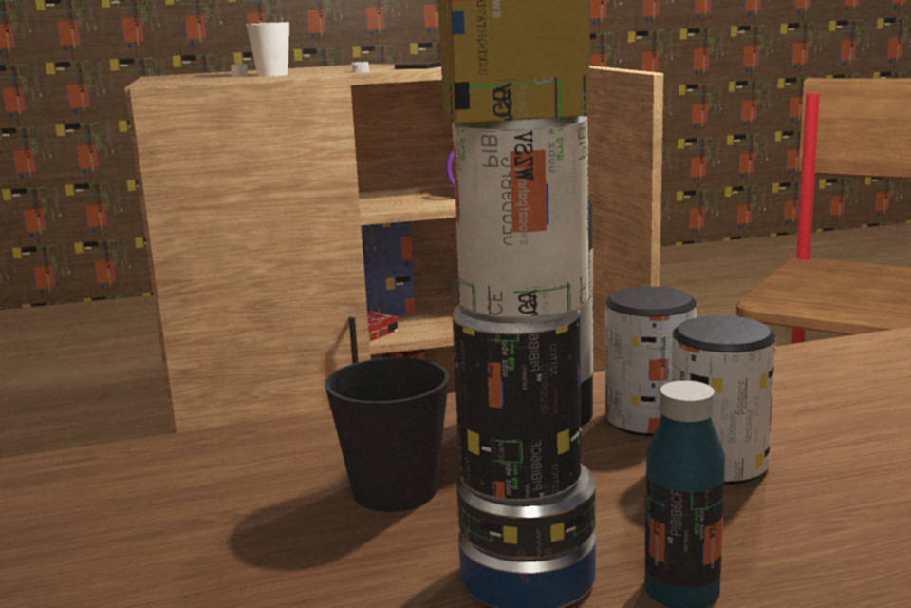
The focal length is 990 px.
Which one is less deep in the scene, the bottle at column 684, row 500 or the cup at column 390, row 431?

the bottle

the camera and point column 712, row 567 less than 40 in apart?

yep

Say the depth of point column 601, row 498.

28.4 in

